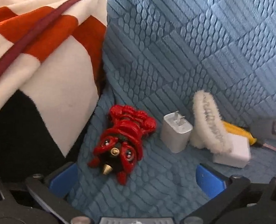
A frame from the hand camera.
- lens-to-red lion-dance figurine at pixel (124, 138) distance: 274 millimetres
- foreground pick, pixel (60, 49) vs pixel (22, 165): Pixel (22, 165)
- pixel (137, 189) / the red lion-dance figurine at pixel (124, 138) distance: 75 millimetres
- pixel (220, 138) depth estimate: 284 millimetres
- distance camera to pixel (56, 136): 217 millimetres
- nearer of pixel (151, 59) and pixel (137, 189): Pixel (137, 189)
- pixel (126, 186) z-depth: 261 millimetres
- real distance pixel (60, 49) to pixel (220, 138): 267 millimetres
